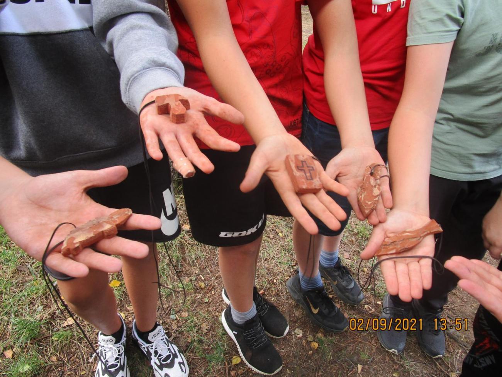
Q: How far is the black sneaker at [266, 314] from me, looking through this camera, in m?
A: roughly 1.279 meters
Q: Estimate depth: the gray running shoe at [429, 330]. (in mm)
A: roughly 1259 millimeters
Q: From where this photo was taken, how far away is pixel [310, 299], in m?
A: roughly 1.320 meters
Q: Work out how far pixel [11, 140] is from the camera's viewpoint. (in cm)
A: roughly 84.6 centimeters
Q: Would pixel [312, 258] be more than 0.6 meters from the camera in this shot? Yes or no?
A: yes
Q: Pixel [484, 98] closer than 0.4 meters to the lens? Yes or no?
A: no
